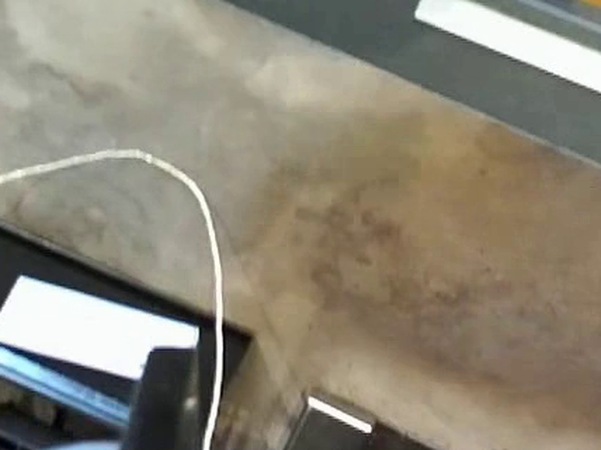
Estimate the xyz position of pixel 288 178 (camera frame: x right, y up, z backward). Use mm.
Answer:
(-6, 22, -495)

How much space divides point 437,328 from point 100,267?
0.18 metres

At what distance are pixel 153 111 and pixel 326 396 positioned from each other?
6.75 inches

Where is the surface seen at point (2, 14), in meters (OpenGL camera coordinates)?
(-0.143, 0.101, -0.500)

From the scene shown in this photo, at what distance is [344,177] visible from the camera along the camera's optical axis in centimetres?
48.7

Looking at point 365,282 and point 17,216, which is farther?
point 17,216

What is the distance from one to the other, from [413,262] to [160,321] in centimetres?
13.1

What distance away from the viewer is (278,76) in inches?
18.72

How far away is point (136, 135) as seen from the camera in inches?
19.98

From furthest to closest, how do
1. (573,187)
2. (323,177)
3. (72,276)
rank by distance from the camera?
1. (72,276)
2. (323,177)
3. (573,187)

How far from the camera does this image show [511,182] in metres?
0.47

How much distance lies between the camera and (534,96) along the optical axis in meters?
0.45

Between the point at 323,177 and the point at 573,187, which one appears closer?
the point at 573,187

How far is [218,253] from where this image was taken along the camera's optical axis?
0.52 m

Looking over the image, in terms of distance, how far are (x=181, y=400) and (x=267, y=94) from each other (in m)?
0.35

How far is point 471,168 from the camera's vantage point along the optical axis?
46.9 centimetres

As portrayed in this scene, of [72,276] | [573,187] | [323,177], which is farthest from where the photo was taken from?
[72,276]

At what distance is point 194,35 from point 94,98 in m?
0.06

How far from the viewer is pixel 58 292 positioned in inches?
20.33

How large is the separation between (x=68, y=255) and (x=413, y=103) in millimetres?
205

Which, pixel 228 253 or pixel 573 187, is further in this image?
pixel 228 253

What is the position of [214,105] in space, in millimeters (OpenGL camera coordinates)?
(-41, 56, -490)

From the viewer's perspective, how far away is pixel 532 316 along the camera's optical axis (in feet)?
1.61
